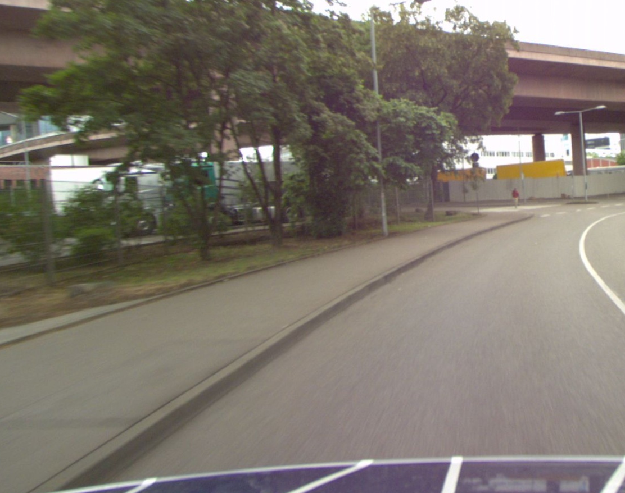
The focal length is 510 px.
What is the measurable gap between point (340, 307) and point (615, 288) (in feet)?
15.0

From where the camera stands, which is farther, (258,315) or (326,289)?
(326,289)

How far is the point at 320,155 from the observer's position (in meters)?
15.3

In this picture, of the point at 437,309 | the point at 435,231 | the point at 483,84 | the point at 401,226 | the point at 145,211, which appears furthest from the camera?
the point at 483,84

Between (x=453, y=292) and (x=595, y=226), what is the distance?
1448cm

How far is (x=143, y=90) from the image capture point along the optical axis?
13143 mm

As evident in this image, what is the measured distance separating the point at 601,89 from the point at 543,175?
458 inches

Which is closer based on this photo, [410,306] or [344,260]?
[410,306]

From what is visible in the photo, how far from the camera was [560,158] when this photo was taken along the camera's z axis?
54788 mm

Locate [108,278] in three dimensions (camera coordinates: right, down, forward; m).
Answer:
(-4.25, 0.66, 13.37)

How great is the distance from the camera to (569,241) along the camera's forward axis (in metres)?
14.6

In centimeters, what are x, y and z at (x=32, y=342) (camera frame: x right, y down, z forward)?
(-304, 106, 723)

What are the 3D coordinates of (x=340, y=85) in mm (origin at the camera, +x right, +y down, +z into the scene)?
(928, -4834, 15446)

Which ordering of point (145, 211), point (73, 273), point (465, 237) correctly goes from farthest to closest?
point (145, 211) > point (465, 237) > point (73, 273)

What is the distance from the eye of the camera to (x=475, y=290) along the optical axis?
337 inches

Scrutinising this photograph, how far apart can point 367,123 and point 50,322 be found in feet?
30.6

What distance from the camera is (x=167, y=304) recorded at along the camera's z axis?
900cm

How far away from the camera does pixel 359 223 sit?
22896mm

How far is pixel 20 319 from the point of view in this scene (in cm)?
937

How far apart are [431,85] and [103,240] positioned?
55.8ft

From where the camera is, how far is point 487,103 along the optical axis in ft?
96.4

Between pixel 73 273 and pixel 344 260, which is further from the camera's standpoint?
pixel 73 273

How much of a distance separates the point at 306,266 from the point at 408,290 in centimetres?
395
